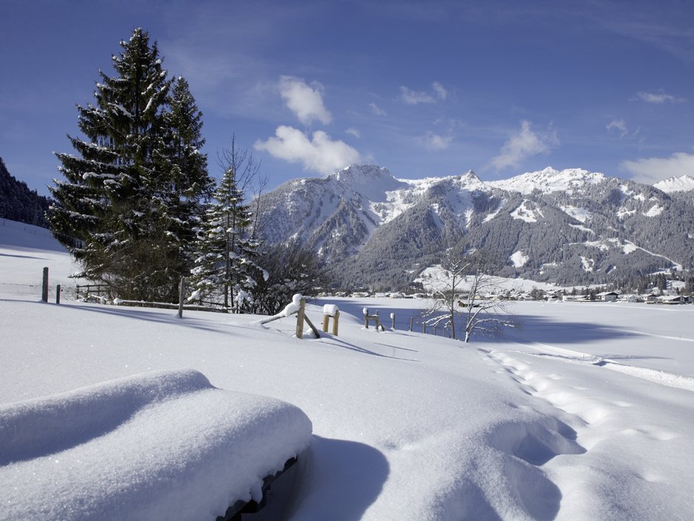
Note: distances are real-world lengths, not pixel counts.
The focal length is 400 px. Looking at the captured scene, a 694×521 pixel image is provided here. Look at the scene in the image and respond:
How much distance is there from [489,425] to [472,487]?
1.29 m

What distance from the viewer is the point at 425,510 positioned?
96.6 inches

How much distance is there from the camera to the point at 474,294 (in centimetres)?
2592

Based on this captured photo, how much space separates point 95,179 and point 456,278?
2148 centimetres

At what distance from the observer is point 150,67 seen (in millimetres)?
22172

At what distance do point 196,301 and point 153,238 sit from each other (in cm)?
413

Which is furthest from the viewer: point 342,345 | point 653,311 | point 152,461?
point 653,311

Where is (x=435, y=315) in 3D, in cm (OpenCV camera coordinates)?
(1003, 616, 4534)

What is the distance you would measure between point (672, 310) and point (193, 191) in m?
72.1

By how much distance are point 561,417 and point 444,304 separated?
837 inches

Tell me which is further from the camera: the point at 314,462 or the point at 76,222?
the point at 76,222

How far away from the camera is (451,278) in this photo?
27172 mm

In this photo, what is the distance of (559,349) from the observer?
26.0 m

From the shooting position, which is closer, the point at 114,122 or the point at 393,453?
the point at 393,453

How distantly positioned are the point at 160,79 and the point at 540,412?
2403 cm

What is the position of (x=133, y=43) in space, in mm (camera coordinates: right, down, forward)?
(-11465, -11604, 21578)

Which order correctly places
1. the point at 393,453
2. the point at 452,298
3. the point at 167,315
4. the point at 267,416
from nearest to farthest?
the point at 267,416 < the point at 393,453 < the point at 167,315 < the point at 452,298

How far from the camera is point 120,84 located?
843 inches

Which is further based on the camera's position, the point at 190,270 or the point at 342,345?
the point at 190,270

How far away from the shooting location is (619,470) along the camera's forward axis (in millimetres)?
3428

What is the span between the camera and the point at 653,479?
3.37 m

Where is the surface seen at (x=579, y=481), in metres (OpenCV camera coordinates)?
(1.83, 1.73, 3.16)

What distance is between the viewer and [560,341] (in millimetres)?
32031
